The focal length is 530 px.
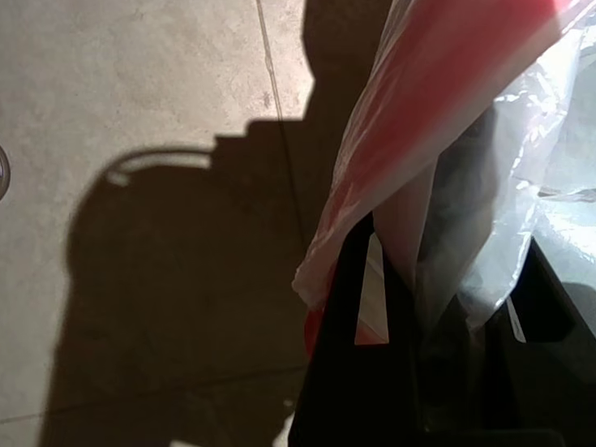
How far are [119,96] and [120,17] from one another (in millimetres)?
54

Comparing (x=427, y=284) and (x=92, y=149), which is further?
(x=92, y=149)

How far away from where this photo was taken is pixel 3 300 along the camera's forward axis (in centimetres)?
42.8

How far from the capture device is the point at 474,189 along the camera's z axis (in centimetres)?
8.4

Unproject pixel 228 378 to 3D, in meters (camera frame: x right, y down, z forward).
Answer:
(-0.051, 0.117, 0.416)

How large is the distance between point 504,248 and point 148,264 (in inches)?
14.12

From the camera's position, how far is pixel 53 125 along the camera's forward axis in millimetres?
404

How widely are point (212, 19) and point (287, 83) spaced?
68 mm

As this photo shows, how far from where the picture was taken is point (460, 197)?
0.09m

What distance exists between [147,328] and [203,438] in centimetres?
9.6

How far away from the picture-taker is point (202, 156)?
395 mm

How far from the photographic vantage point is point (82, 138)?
1.323 feet

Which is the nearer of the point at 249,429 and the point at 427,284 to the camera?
the point at 427,284

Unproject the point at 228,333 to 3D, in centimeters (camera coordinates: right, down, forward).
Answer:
(-5.1, 8.2, 41.1)

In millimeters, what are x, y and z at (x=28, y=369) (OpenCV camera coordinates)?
(-200, 109, 433)

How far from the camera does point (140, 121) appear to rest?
0.40 metres

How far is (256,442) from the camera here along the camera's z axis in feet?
1.38

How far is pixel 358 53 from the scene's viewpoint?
0.37 m

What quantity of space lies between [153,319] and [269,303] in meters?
0.09

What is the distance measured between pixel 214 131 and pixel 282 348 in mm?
169

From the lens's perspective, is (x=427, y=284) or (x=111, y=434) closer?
(x=427, y=284)
